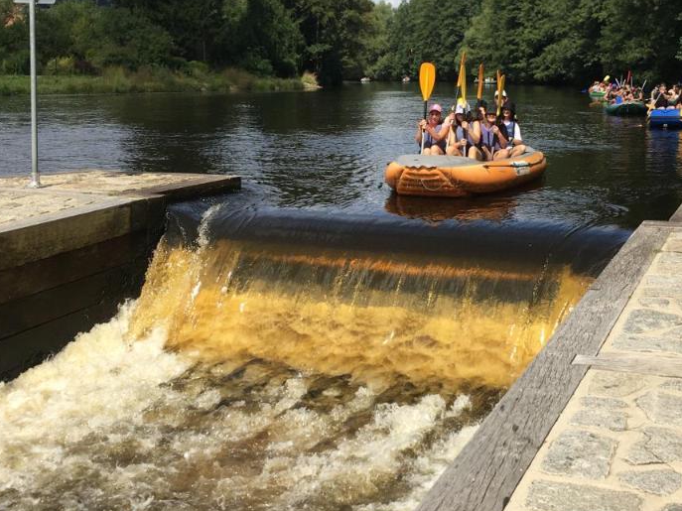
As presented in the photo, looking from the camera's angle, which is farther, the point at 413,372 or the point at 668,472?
the point at 413,372

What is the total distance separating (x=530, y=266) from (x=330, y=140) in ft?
52.3

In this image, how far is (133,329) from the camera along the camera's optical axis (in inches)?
337

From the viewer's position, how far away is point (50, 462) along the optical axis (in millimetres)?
5988

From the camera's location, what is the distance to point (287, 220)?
30.9ft

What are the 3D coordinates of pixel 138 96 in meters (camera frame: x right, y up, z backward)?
(-9.50, 7.50, -43.11)

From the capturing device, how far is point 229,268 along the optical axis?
8.82 meters

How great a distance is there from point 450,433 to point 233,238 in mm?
3760

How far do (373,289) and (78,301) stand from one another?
2.64 metres

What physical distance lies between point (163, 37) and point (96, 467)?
158ft

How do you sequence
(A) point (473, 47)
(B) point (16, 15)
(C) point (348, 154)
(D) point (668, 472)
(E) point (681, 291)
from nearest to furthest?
(D) point (668, 472) < (E) point (681, 291) < (C) point (348, 154) < (B) point (16, 15) < (A) point (473, 47)

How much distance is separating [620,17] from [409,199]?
3006 cm

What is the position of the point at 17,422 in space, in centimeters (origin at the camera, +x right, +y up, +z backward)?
(-234, -121, -676)

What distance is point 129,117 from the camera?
2961cm

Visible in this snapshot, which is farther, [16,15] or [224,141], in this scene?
[16,15]

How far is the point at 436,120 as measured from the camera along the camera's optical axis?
13933mm

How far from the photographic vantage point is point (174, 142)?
71.9 ft

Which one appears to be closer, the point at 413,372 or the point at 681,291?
the point at 681,291

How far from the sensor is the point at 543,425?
13.0 ft

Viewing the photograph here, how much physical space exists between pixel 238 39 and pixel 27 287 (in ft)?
167

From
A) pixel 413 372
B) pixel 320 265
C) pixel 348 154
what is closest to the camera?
pixel 413 372

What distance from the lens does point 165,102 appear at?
38.6m

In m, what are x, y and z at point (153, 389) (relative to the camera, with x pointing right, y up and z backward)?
(-1.48, -1.06, -7.31)
